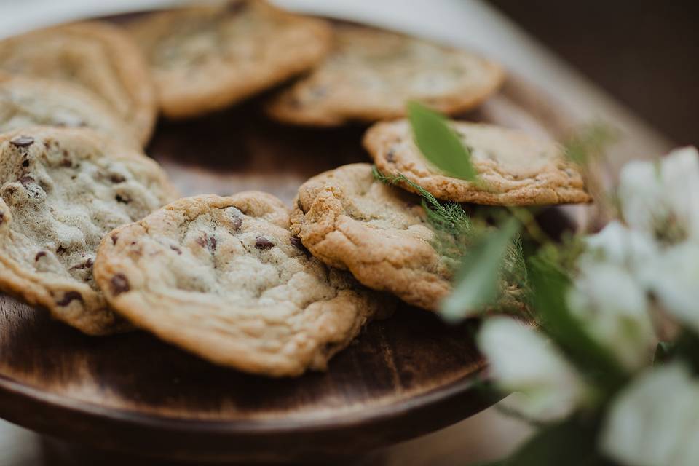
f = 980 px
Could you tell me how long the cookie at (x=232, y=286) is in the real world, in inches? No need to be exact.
4 inches
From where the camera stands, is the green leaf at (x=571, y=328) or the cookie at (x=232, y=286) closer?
the green leaf
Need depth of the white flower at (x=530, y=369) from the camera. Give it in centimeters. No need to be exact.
23 centimeters
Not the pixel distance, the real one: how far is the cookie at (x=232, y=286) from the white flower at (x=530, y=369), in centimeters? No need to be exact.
11 centimeters
